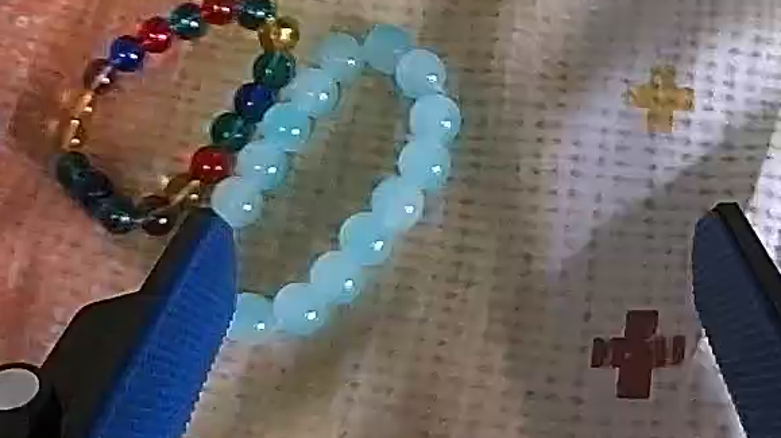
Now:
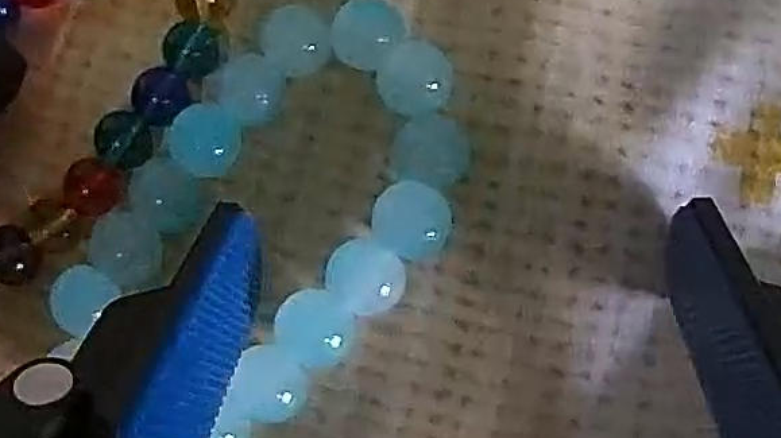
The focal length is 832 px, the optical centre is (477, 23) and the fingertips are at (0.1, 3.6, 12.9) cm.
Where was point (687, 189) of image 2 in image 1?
[610, 126]
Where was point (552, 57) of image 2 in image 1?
[510, 52]
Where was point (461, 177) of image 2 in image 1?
[456, 135]
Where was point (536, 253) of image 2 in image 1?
[509, 179]
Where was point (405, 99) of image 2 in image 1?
[416, 88]
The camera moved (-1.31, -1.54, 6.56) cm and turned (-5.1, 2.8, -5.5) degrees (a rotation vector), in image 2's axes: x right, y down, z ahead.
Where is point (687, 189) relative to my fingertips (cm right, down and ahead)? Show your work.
In image 1: (610, 126)
Lens distortion: small
Corrected for the turn = (610, 126) rotated by (5.1, -2.8, 5.5) degrees = (561, 61)
Disparity in y = 61 - 189 = -128 px
Pixels from centre = 61 - 23 = 38 px
Depth = (focal length * move down - pixels from centre * move ahead) / disparity = (832 * (-1.54) - 38 * 6.56) / (-128) = (-1281.28 - 249.28) / (-128) = -1530.56 / (-128) = 12.0 cm
Right of the camera = (x - centre x) * depth / focal length = (687 - 477) * 12.0 / 832 = 3.0 cm
Down from the camera = (y - centre y) * depth / focal length = (189 - 23) * 12.0 / 832 = 2.4 cm
From the fingertips = (right, down, depth) - fingertips = (3.0, 2.4, 12.0) - (0.1, 3.6, 12.9) = (2.9, -1.2, -0.9) cm
Between the fingers? maybe
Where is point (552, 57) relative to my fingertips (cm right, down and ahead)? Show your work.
In image 1: (510, 52)
Lens distortion: small
Corrected for the turn = (510, 52) rotated by (5.1, -2.8, 5.5) degrees = (470, -21)
Disparity in x = 470 - 552 = -82 px
Pixels from centre = 470 - 477 = -7 px
Depth = (focal length * move right - pixels from centre * move ahead) / disparity = (832 * (-1.31) - (-7) * 6.56) / (-82) = (-1089.92 - (-45.92)) / (-82) = -1044 / (-82) = 12.7 cm
Right of the camera = (x - centre x) * depth / focal length = (552 - 477) * 12.7 / 832 = 1.1 cm
Down from the camera = (y - centre y) * depth / focal length = (57 - 23) * 12.7 / 832 = 0.5 cm
From the fingertips = (right, down, depth) - fingertips = (1.1, 0.5, 12.7) - (0.1, 3.6, 12.9) = (1.0, -3.1, -0.2) cm
Between the fingers? no
